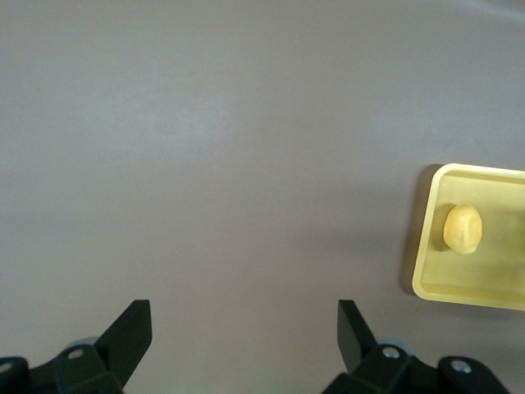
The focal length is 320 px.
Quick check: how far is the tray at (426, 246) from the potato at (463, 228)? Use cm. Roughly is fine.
Around 7 centimetres
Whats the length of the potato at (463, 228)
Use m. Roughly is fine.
Around 0.09 metres
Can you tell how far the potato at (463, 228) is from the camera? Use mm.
Around 570 millimetres
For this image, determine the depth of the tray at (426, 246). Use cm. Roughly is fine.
Around 59 centimetres
